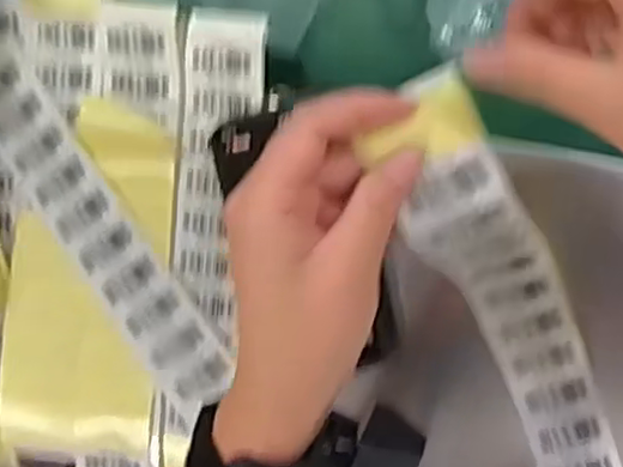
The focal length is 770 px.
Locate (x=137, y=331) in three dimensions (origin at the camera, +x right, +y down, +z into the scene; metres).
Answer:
(-0.106, 0.063, 0.528)

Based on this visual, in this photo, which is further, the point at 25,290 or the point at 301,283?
the point at 25,290

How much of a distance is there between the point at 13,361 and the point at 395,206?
1.102ft

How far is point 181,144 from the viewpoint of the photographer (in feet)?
1.702

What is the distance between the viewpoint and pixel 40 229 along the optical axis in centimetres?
54.4

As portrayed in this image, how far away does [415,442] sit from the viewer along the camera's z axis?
35.1 centimetres

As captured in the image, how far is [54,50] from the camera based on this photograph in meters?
0.540

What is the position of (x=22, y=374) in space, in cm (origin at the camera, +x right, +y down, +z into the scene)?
(-18.2, 9.4, 55.6)

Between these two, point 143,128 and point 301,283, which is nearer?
point 301,283

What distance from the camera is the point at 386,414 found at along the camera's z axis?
35.8cm

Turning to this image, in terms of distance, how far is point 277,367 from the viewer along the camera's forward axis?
320mm

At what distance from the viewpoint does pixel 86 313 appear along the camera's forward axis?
1.800 feet

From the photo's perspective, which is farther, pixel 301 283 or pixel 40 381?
pixel 40 381

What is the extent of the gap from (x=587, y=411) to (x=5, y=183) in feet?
1.319

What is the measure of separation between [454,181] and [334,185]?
0.051m

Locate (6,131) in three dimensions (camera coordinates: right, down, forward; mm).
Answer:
(-188, -64, 557)

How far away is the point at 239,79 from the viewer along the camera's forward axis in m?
0.503

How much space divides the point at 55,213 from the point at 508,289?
29.6 centimetres

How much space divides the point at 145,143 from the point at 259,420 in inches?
9.80

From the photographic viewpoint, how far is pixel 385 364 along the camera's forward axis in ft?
1.577

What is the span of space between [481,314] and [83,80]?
0.965ft
